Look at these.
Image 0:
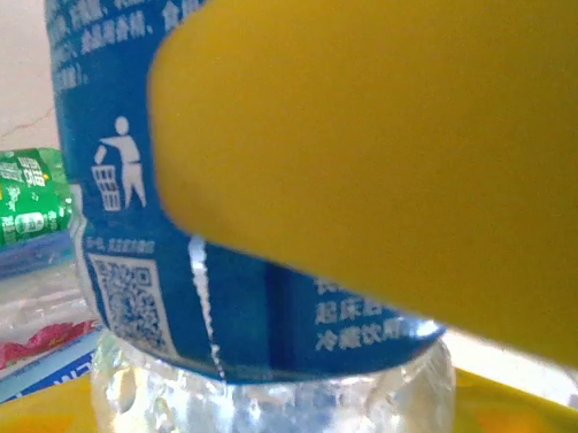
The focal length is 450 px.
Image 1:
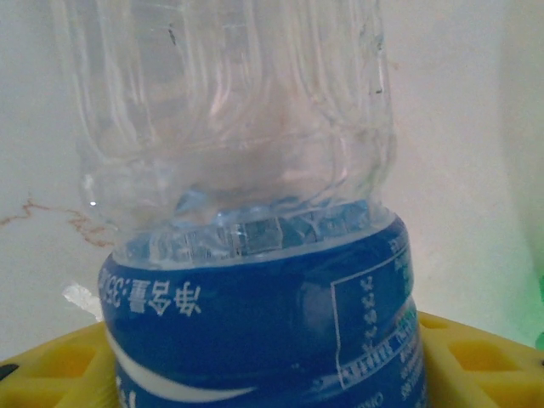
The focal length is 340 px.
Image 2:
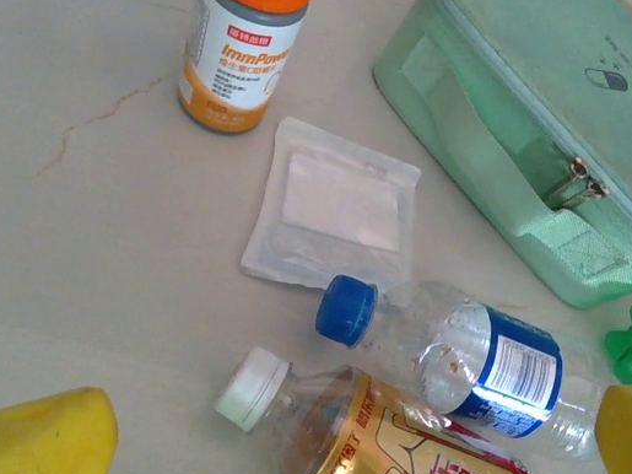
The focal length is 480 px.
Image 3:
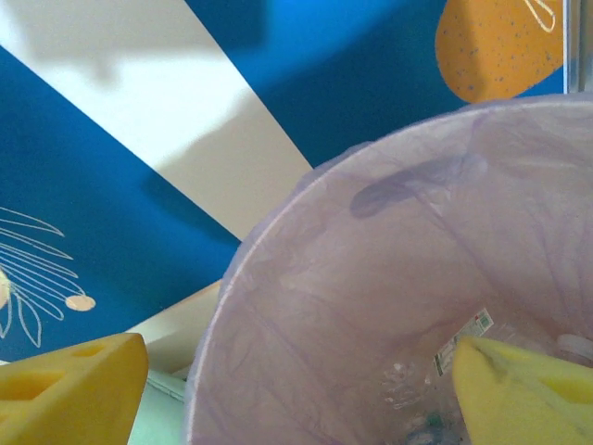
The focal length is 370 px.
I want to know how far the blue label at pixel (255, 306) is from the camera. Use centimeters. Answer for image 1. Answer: about 5.1 centimeters
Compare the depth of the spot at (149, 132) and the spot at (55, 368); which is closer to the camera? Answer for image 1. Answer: the spot at (55, 368)
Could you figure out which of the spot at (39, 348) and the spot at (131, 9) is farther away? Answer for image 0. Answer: the spot at (39, 348)
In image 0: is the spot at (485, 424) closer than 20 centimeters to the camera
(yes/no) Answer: yes
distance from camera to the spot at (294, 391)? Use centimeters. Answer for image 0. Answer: about 6.2 centimeters
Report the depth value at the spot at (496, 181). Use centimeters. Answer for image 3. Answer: about 21.8 centimeters
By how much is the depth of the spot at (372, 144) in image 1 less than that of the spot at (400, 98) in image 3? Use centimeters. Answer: 22.1 centimeters
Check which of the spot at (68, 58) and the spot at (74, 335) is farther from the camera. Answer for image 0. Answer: the spot at (74, 335)
